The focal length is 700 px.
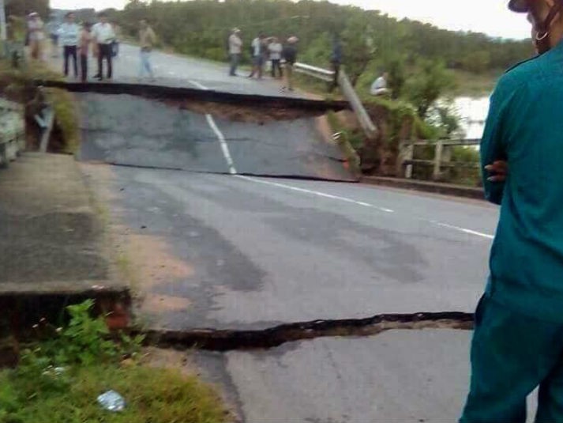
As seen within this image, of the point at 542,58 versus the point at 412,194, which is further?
the point at 412,194

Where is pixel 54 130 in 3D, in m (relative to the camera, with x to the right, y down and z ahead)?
(-5.54, -1.99, 17.11)

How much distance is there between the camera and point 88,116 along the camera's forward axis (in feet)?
58.9

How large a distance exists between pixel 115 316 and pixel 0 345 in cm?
58

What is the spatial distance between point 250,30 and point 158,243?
59.6 metres

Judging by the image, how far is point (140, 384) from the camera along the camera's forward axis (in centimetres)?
324

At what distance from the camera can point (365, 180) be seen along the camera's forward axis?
18.4 metres

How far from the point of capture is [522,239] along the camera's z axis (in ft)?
6.17

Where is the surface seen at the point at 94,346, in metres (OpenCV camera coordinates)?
(-0.93, 0.67, 3.50)

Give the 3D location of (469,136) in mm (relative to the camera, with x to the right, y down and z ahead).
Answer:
(7205, -2877, 26928)

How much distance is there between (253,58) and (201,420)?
2667cm

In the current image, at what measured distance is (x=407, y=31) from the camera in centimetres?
3688

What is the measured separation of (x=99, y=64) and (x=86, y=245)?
632 inches

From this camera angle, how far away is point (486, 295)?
6.58ft

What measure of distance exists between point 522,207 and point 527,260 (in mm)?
154

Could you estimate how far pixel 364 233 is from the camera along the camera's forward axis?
7.86 metres

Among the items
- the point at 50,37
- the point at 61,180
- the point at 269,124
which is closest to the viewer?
the point at 61,180

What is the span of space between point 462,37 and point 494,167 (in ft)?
194

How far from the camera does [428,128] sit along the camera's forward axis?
2146 centimetres

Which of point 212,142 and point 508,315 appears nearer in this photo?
point 508,315

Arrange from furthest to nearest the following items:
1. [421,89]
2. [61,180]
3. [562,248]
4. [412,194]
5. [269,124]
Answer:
[421,89], [269,124], [412,194], [61,180], [562,248]

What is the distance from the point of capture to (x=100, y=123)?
17.8m

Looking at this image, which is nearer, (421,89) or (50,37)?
(421,89)
